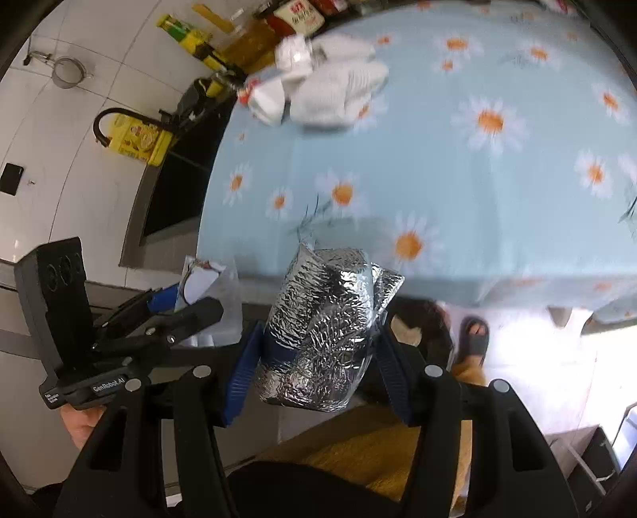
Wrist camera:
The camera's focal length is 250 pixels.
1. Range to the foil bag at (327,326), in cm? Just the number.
9.5
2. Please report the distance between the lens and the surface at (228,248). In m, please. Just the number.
0.289
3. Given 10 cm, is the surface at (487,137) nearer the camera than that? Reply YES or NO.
NO
